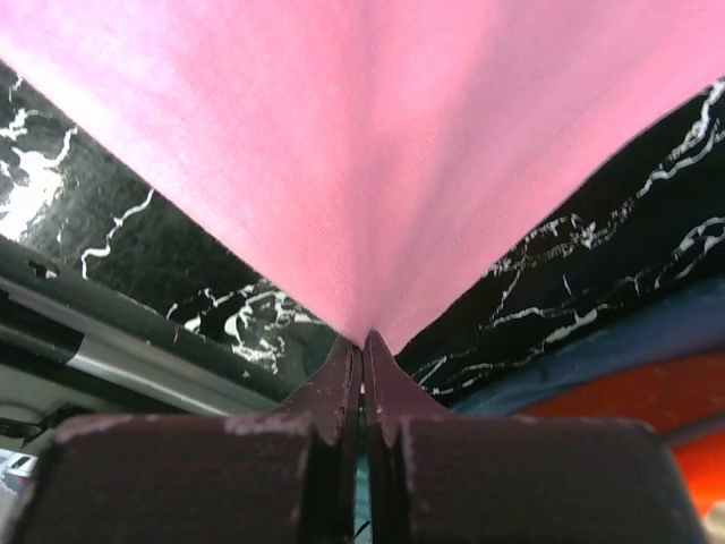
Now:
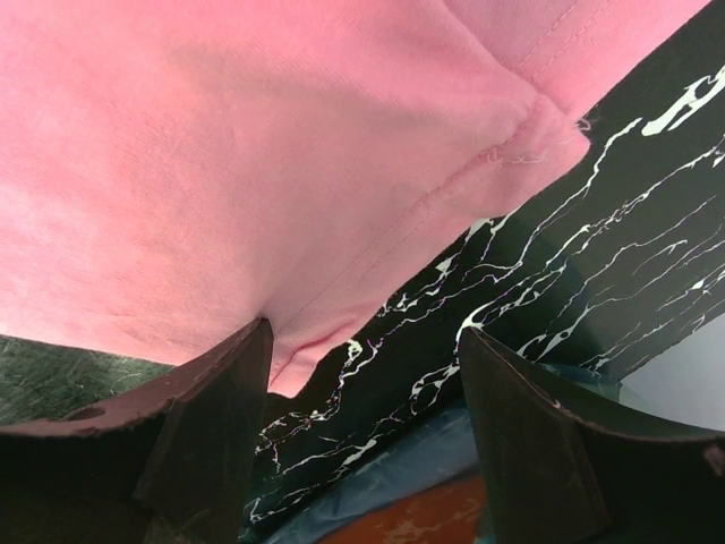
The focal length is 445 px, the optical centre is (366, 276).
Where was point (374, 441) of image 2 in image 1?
[595, 314]
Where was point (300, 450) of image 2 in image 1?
[534, 290]
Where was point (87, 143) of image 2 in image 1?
out of view
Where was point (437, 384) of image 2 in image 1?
[707, 244]
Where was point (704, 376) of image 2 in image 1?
out of view
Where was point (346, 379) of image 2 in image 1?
[654, 182]
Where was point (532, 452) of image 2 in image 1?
on the gripper
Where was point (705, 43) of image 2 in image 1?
out of view
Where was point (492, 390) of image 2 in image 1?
on the gripper
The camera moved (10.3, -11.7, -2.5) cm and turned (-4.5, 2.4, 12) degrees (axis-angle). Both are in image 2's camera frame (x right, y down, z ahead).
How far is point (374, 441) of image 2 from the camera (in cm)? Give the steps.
Match in image 1: (595, 314)
Lens distortion: small
With the camera's turn undone = (595, 314) rotated by (4.5, -2.4, -12) degrees = (571, 233)
Parallax in y = 233 − 441 = -208 px
Pixels from centre = 233 − 276 = -43 px
Depth = (focal length × move down − pixels from centre × move ahead) / parallax = (445 × (-11.7) − (-43) × (-2.5)) / (-208) = (-5206.5 − 107.5) / (-208) = -5314 / (-208) = 25.5 cm
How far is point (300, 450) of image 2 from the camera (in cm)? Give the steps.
Match in image 1: (534, 290)
Lens distortion: small
With the camera's turn undone = (534, 290) rotated by (4.5, -2.4, -12) degrees = (509, 222)
Parallax in y = 222 − 450 = -228 px
Pixels from centre = 222 − 276 = -54 px
Depth = (focal length × move down − pixels from centre × move ahead) / parallax = (445 × (-11.7) − (-54) × (-2.5)) / (-228) = (-5206.5 − 135) / (-228) = -5341.5 / (-228) = 23.4 cm
